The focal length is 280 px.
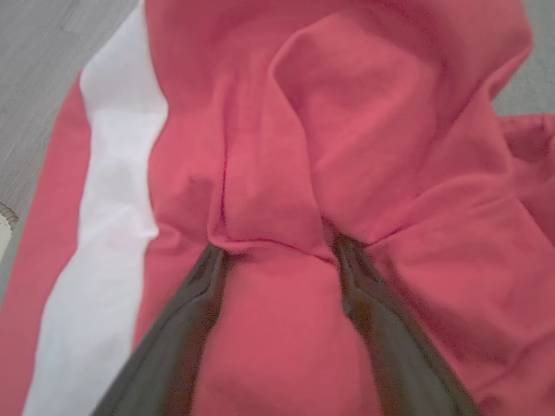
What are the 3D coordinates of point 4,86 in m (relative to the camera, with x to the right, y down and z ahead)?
(-0.592, -0.263, 0.599)

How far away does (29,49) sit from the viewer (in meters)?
0.643

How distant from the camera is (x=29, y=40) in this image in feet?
2.137

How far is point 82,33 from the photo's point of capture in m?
0.664

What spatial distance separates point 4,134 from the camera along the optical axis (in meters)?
0.560

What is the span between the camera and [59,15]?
679 mm

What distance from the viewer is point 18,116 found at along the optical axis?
1.893ft

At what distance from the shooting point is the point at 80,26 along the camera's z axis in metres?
0.669

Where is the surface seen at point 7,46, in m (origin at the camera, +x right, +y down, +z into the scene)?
(-0.626, -0.376, 0.639)

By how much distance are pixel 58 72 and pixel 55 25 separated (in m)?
0.153

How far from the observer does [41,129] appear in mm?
567

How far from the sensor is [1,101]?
58.4 centimetres

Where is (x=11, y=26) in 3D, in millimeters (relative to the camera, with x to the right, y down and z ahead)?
(-639, -438, 661)
